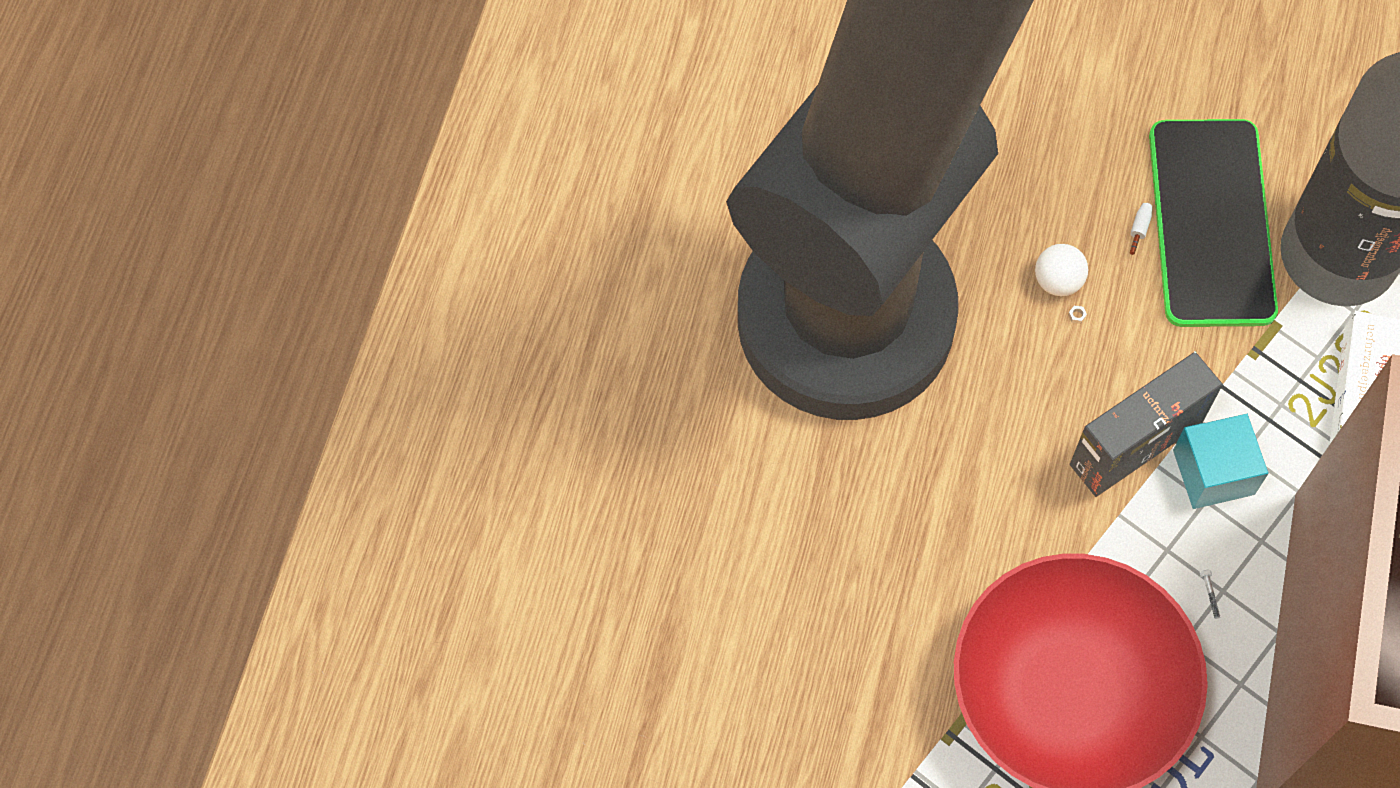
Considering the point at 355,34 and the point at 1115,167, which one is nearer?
the point at 1115,167

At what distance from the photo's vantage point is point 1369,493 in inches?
46.58

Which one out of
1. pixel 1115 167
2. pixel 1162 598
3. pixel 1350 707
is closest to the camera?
pixel 1350 707

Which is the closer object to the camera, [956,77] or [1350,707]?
[956,77]

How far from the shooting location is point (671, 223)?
1477mm

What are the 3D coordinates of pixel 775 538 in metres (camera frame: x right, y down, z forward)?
(0.046, 0.088, 1.396)

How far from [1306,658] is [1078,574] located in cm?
14.9

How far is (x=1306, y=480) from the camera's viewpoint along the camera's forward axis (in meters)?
1.372

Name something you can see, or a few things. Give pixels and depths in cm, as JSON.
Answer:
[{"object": "plug", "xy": [1140, 225], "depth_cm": 146.2}, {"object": "bowl", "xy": [1080, 674], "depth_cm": 135.6}]

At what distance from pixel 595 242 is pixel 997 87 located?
0.286 m

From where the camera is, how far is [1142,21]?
1.529 metres

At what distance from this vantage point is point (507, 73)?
1.519 meters

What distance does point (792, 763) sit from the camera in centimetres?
134.4

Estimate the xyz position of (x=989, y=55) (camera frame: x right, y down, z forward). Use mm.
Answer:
(131, -154, 1041)

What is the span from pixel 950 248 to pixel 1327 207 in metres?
0.237

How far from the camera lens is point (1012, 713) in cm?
134.7

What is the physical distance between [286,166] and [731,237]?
1.182 m

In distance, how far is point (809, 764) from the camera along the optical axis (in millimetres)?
1344
